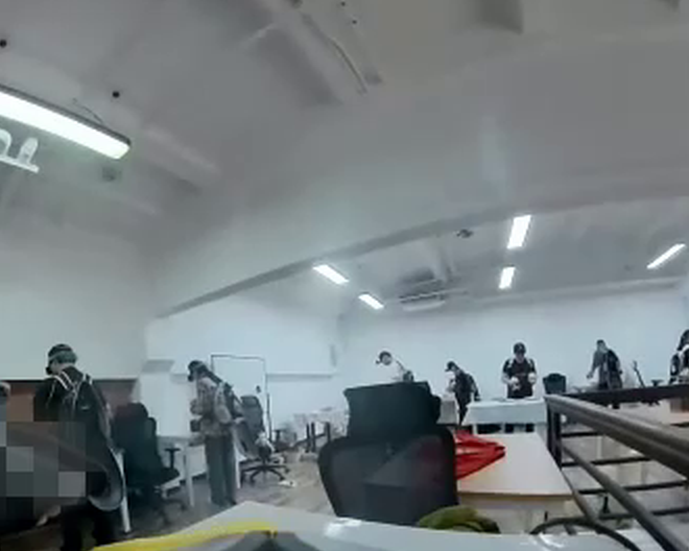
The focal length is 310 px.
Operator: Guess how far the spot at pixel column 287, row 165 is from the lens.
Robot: Depth: 264.9 cm.
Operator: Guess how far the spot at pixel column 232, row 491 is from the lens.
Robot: Depth: 252.6 cm.
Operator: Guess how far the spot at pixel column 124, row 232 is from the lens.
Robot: Depth: 314.7 cm.
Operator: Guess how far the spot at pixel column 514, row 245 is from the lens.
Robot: Depth: 414.6 cm.
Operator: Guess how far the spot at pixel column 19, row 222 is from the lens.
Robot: Depth: 211.4 cm.
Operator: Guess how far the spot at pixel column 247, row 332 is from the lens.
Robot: Depth: 453.3 cm.
